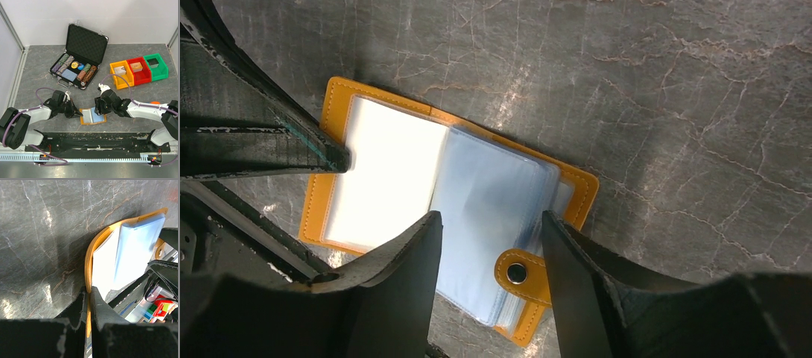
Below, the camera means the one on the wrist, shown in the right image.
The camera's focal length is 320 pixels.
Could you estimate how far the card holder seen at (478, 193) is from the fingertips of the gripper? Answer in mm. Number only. 22
